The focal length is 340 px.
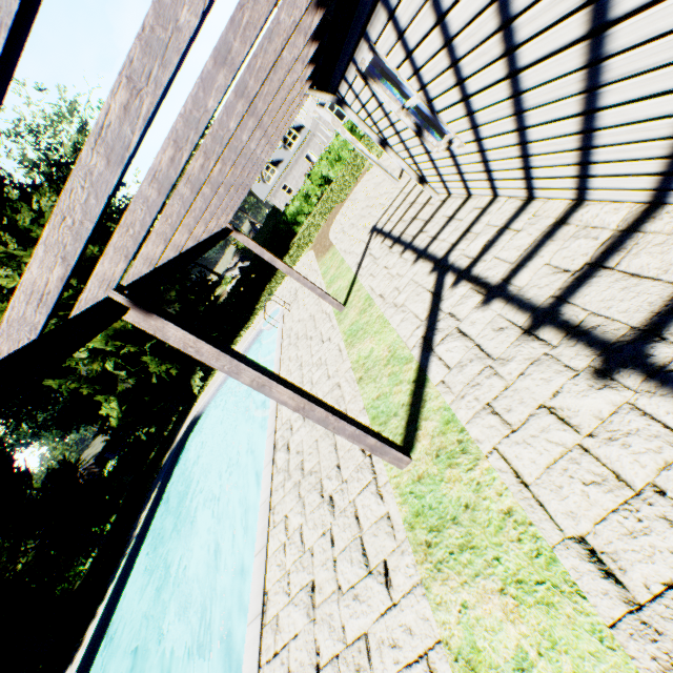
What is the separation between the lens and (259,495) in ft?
38.8

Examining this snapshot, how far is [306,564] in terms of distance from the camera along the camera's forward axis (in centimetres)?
389

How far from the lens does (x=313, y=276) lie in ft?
42.0

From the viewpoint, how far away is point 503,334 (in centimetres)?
334

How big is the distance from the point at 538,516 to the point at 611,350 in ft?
4.19

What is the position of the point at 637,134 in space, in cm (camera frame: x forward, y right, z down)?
(229, 205, -138)

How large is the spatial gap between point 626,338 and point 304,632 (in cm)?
388

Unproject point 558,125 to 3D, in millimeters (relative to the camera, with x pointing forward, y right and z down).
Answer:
(2752, 1819, -1724)

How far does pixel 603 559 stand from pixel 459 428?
1.40 meters

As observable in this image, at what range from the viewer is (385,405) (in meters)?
4.34

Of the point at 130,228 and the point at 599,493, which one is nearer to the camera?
the point at 599,493

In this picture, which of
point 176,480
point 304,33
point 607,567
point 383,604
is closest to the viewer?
point 607,567

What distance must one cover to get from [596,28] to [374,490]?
3946 millimetres

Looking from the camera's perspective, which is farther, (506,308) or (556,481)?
(506,308)

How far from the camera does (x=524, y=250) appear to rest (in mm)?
3770

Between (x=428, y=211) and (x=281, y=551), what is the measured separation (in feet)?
21.0

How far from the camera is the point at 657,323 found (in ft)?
7.43

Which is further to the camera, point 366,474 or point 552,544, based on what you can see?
point 366,474

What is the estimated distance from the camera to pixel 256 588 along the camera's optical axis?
4.38 m

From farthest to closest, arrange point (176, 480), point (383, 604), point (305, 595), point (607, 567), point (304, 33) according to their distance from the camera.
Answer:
point (176, 480) > point (305, 595) > point (304, 33) > point (383, 604) > point (607, 567)

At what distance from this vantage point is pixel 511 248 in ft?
13.0

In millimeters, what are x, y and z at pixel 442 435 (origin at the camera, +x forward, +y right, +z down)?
(3281, 1031, 969)

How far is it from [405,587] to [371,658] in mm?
569
